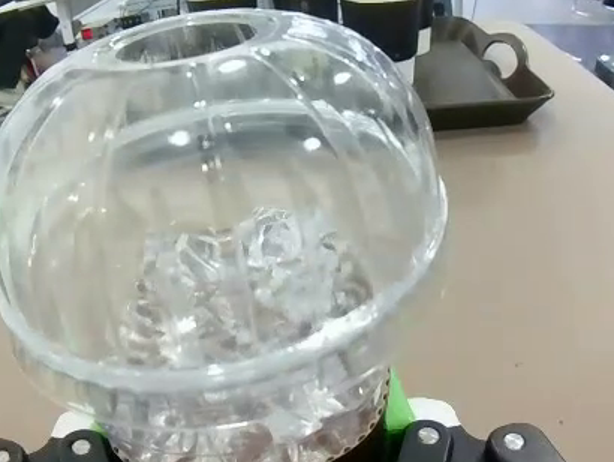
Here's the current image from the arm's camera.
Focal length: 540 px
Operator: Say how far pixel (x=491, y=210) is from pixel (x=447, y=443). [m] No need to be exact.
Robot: 0.27
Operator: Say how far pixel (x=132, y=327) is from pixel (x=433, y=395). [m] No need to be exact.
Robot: 0.19
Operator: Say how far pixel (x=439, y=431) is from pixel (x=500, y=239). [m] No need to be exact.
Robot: 0.24
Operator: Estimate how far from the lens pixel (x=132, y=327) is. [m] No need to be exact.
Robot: 0.07
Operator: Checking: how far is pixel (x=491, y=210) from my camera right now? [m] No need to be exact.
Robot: 0.34
